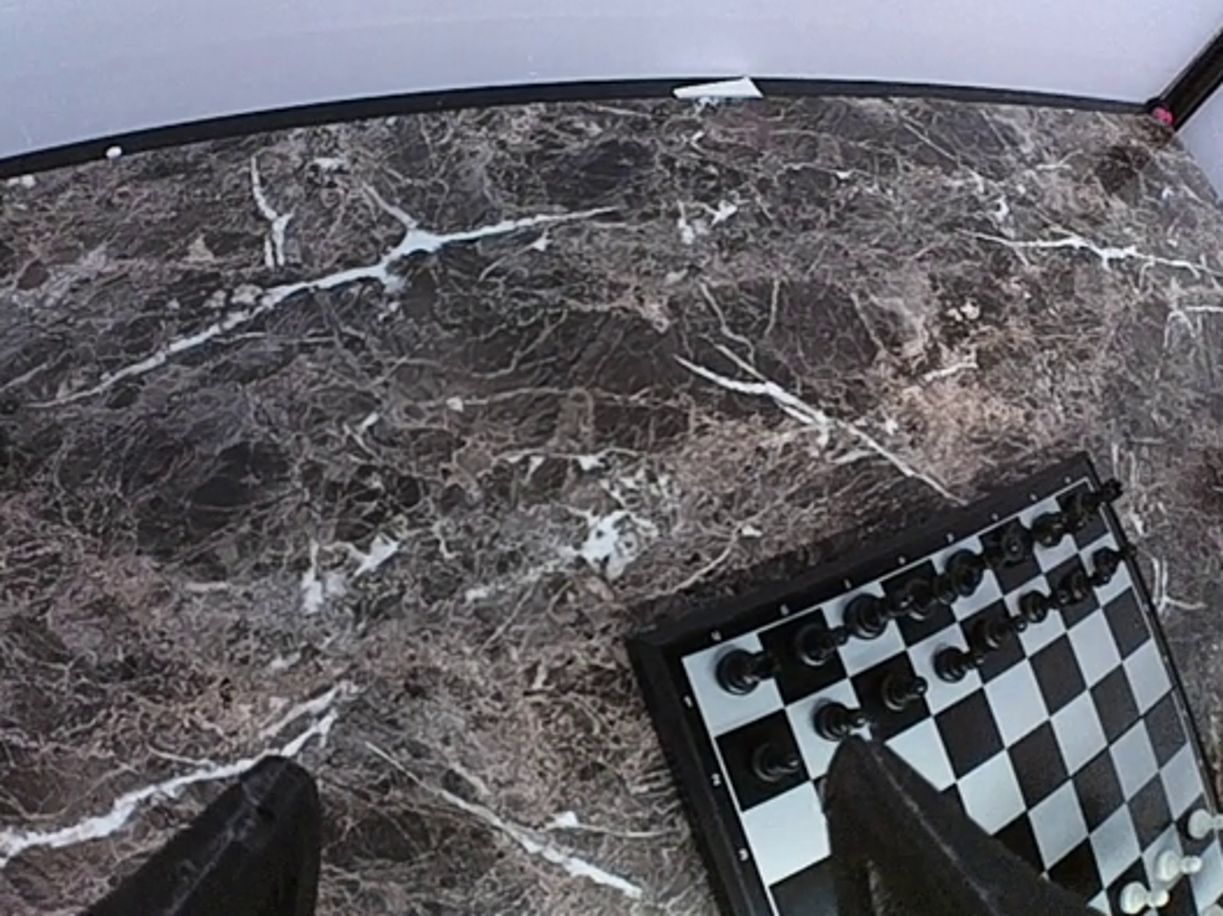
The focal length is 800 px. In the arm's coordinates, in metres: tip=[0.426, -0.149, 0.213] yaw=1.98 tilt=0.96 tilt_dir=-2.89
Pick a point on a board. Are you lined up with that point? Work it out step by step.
Board: at (1019, 745)
Going straight down, the gripper lands at: (458, 791)
Offset right in the picture ≈ 0.241 m
Offset up in the picture ≈ -0.001 m
Picture right, in the arm's axes = (cos(yaw), sin(yaw)) = (cos(1.98), sin(1.98)) = (-0.398, 0.917)
Picture up, in the arm's axes = (-sin(yaw), cos(yaw)) = (-0.917, -0.398)
Move = offset right × picture right + offset up × picture up = 0.241 × (-0.398, 0.917) + (-0.001) × (-0.917, -0.398) = (-0.095, 0.221) m
New position = tip + move = (0.426, -0.149) + (-0.095, 0.221) = (0.331, 0.072) m
Distance to move = √((-0.095)² + 0.221²) = 0.241 m
Lined up (within 0.02 m)? 0.241 ≥ 0.02, so no
